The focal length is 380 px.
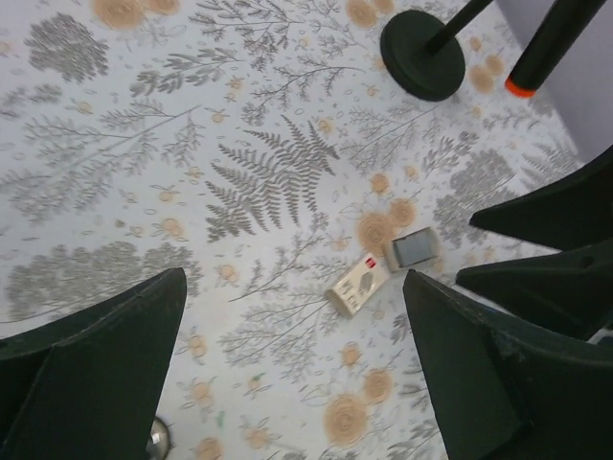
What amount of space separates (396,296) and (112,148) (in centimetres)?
28.5

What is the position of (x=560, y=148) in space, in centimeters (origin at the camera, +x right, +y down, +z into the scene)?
(36.3, -11.8, 51.5)

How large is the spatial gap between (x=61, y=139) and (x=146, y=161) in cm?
6.3

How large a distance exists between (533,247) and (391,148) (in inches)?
8.52

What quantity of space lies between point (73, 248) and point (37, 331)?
220 millimetres

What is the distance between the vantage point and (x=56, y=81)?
297 mm

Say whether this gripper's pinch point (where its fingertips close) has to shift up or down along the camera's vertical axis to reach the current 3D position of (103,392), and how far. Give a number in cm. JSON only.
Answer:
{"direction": "down", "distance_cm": 2.0}

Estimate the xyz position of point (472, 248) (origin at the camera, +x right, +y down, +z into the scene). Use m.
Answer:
(0.193, 0.017, 0.416)

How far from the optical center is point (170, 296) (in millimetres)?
133

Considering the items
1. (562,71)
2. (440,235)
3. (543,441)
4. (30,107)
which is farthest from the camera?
(562,71)

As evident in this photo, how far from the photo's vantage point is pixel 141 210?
0.30m

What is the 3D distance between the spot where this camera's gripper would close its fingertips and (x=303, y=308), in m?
0.19

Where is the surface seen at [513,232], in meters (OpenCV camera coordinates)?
(0.173, -0.001, 0.301)

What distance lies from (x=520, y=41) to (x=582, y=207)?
40.0 cm

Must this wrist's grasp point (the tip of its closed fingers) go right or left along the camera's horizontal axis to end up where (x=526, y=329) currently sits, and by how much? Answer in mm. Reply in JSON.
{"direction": "right", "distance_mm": 55}

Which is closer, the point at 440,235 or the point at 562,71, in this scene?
the point at 440,235

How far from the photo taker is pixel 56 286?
0.27m

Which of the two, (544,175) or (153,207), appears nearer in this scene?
(153,207)

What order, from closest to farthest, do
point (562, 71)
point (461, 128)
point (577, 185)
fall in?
point (577, 185) < point (461, 128) < point (562, 71)

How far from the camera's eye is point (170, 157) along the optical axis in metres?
0.32

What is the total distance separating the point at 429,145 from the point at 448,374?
0.36 metres

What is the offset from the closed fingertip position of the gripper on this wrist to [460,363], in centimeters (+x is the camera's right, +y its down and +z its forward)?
(4.5, 1.7, -4.9)

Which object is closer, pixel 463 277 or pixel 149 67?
pixel 463 277

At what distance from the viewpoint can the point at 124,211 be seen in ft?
0.96

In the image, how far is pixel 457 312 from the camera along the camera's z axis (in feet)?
0.33

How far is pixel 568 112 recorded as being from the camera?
0.55m

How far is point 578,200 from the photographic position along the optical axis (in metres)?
0.26
